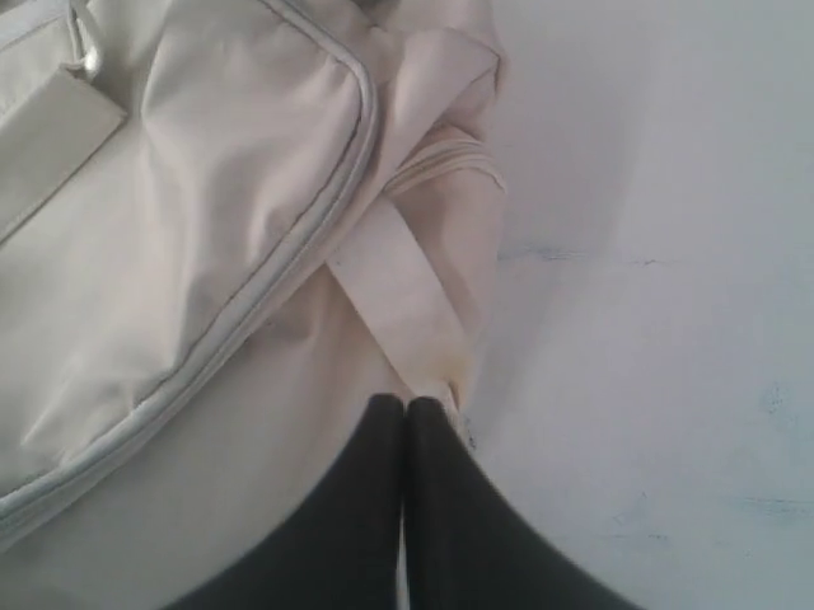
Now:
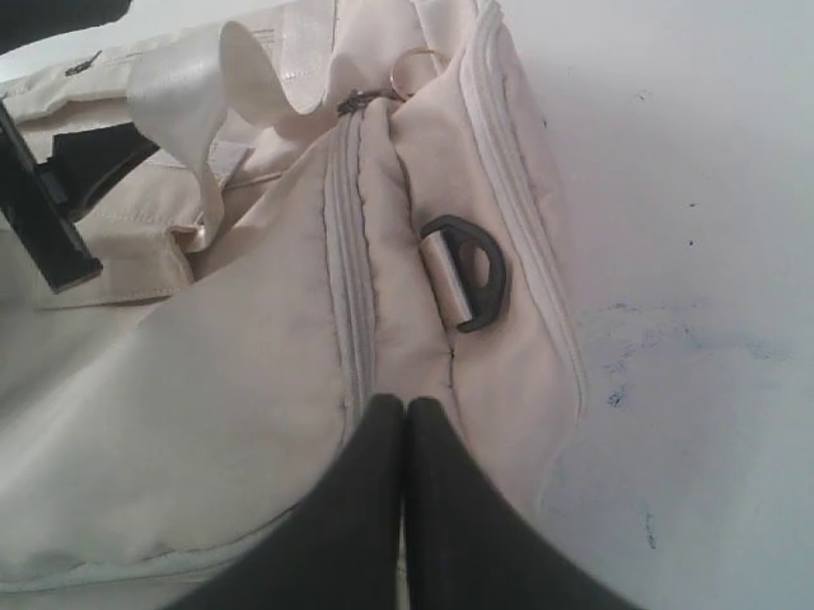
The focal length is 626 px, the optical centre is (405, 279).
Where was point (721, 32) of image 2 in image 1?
out of view
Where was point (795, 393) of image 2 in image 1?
[580, 288]
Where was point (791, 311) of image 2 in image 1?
[572, 214]
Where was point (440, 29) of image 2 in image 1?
out of view
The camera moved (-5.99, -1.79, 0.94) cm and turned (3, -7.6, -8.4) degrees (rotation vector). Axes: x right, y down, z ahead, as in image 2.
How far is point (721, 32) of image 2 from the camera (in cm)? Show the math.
Same point in image 1: out of view, so can't triangulate
Depth ≈ 39.4 cm
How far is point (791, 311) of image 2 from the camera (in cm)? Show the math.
Same point in image 1: (572, 214)
Lens distortion: small
Without the rotation = (572, 214) rotated by (-3, 7.6, 8.4) degrees = (670, 277)
Shift in x = 670 − 791 = -121 px
Pixels from centre = 670 − 405 = 265 px
Depth = (focal length × move right − pixels from centre × move ahead) / shift = (626 × (-5.99) − 265 × 0.94) / (-121) = (-3749.74 − 249.1) / (-121) = -3998.84 / (-121) = 33.0 cm
